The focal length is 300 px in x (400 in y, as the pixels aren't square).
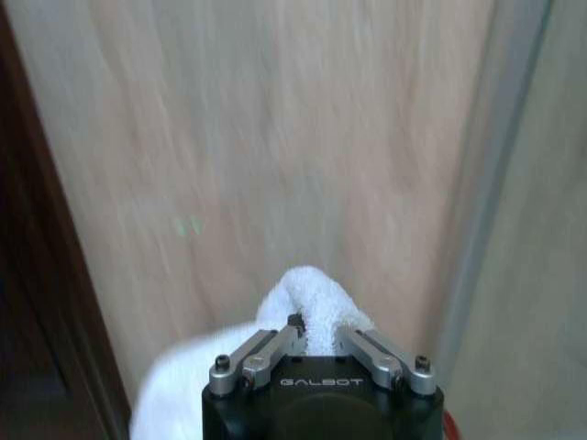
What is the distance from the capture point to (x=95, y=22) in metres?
0.349

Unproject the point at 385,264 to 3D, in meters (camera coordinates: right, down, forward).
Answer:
(0.150, 0.049, 0.514)

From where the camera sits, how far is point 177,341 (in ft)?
1.749

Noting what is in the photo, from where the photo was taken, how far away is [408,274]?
520 mm

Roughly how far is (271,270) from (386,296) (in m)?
0.206

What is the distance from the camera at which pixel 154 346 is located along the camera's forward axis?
54.0cm

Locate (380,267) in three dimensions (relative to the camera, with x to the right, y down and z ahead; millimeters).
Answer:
(140, 53, 514)

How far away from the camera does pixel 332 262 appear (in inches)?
19.78

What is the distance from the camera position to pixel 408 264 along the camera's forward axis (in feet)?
1.695

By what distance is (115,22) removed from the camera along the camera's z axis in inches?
13.81

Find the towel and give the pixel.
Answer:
[303, 297]

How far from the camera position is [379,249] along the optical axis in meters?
0.508
